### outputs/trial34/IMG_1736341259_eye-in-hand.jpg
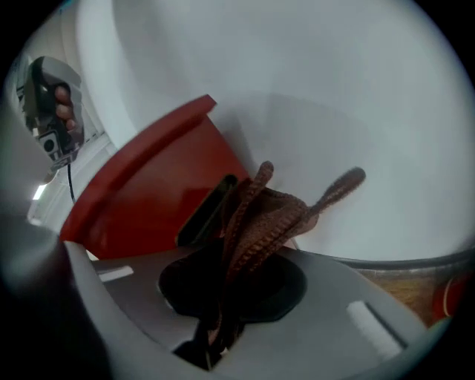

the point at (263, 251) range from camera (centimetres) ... 6.5
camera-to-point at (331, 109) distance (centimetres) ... 9.1
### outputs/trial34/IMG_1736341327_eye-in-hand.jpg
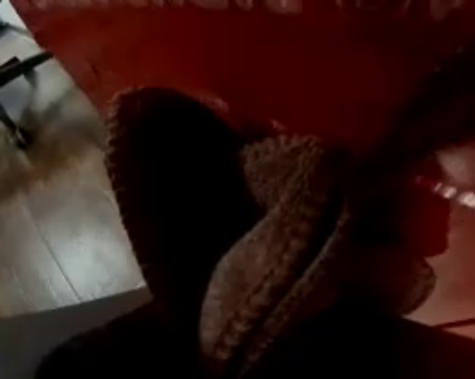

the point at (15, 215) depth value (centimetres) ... 52.9
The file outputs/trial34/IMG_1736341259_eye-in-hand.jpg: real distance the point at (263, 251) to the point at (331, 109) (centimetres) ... 16.1
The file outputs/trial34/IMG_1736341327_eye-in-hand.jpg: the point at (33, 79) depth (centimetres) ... 83.1
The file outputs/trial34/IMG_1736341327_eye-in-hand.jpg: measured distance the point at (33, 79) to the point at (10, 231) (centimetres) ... 64.4
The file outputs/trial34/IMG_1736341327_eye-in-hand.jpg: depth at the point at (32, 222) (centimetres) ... 51.0
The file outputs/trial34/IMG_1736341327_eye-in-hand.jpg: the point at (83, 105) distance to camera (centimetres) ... 65.5
